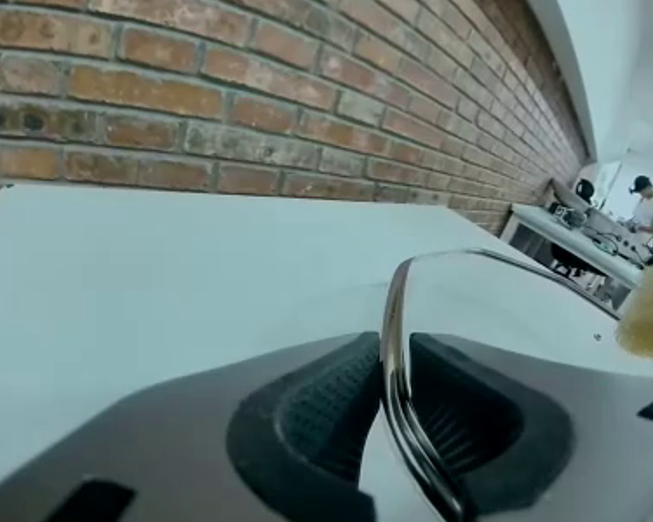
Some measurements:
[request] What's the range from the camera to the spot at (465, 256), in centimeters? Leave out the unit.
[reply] 36.9
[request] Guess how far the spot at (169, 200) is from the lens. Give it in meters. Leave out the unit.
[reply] 0.298
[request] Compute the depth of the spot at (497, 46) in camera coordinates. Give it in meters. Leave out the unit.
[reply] 0.488
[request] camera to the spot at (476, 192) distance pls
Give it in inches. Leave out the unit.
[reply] 34.9
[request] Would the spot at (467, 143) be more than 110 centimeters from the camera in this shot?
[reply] Nope.
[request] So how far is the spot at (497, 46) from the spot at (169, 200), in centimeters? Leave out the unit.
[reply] 88.3
